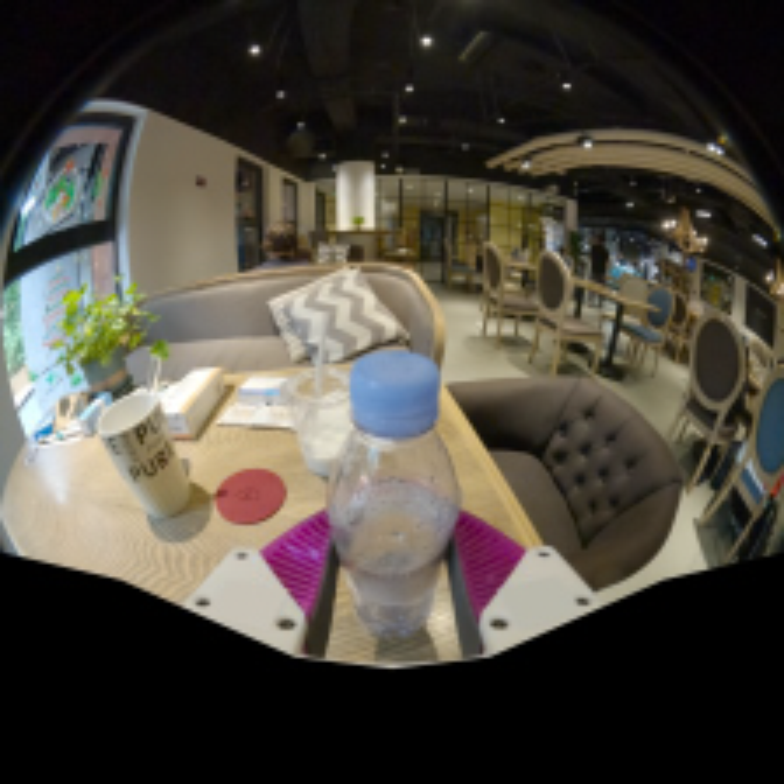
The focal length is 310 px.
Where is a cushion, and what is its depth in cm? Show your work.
Pixel: (355, 320)
Endpoints: (304, 347), (375, 302)
Size in the image = √((375 − 304)² + (347 − 302)²) = 84 px
Real size ≈ 35.3 cm
Depth = focal length × real size ÷ size in the image = 310 × 35.3 ÷ 84 = 130.3 cm
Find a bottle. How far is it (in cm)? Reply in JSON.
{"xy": [393, 491], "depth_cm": 9.1}
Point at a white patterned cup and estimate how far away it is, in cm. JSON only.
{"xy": [134, 435], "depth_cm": 21.3}
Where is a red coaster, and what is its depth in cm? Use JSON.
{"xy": [246, 495], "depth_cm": 31.4}
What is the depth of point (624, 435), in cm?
50.8
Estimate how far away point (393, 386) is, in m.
0.081
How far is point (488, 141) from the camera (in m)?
3.556
